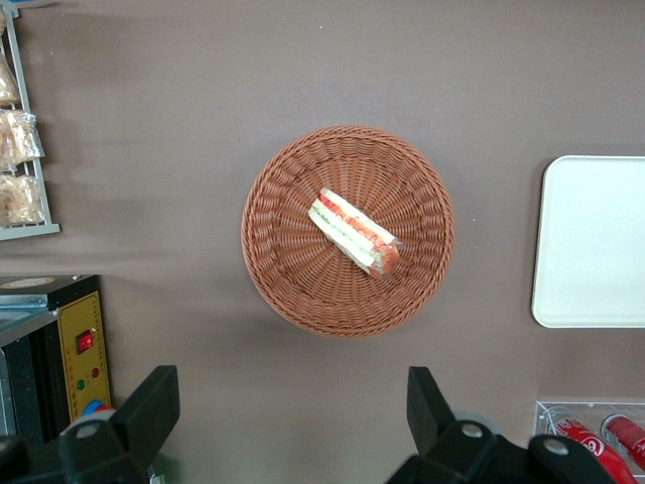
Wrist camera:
tool tip to the sandwich at (353, 231):
33.1 cm
lateral correction for the round wicker basket at (293, 272):
3.3 cm to the left
the round wicker basket at (293, 272) along-axis distance ahead of gripper:
42.2 cm
